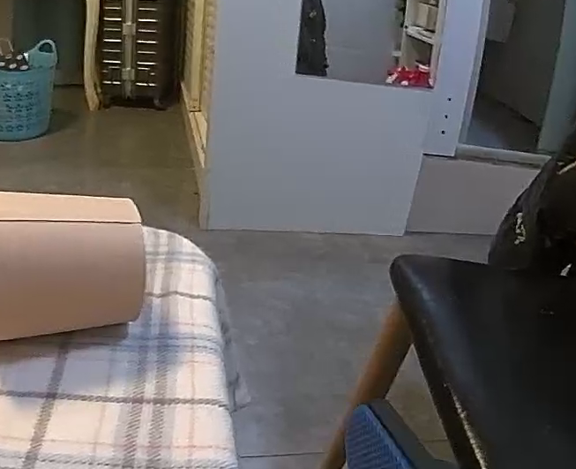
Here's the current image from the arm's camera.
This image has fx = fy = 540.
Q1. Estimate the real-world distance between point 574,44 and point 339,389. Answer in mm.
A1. Somewhere around 1303 millimetres.

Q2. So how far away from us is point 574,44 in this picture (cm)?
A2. It's 149.4 centimetres away.

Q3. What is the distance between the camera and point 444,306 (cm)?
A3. Roughly 50.0 centimetres.

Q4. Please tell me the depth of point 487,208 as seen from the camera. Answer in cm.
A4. About 166.8 centimetres.

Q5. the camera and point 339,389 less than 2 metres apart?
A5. Yes

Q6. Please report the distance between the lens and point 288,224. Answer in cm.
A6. It's 152.5 centimetres away.

